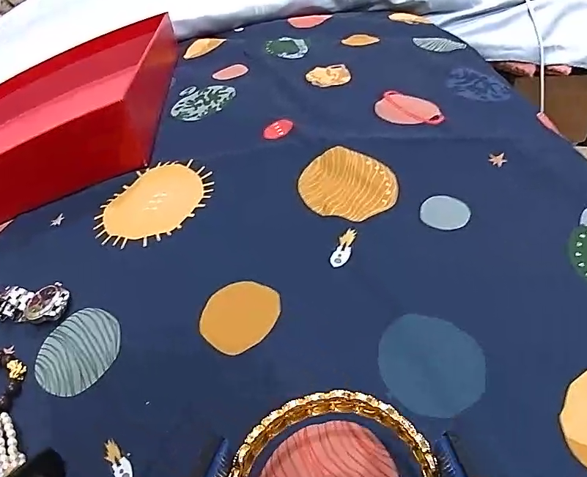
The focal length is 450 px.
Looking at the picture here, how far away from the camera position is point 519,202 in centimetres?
20.5

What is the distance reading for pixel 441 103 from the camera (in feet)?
0.928

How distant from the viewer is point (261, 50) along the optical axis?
39.1 cm

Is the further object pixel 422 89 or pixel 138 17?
pixel 138 17

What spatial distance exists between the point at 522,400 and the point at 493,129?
0.179 meters

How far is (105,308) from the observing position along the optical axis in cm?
20.0

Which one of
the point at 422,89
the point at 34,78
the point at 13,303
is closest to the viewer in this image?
the point at 13,303

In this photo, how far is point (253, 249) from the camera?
0.207m

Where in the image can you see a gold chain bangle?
(333,403)

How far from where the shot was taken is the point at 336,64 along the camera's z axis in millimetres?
348

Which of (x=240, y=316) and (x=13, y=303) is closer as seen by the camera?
(x=240, y=316)

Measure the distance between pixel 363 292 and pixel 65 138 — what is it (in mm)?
199

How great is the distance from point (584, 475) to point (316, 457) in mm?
91

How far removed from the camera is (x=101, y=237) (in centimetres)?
23.7

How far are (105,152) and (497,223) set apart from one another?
8.82 inches

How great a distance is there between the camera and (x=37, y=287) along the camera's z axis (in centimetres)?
22.2

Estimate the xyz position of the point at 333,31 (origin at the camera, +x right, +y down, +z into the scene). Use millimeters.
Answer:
(34, -203, 410)

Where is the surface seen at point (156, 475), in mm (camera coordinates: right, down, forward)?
(-50, 80, 138)
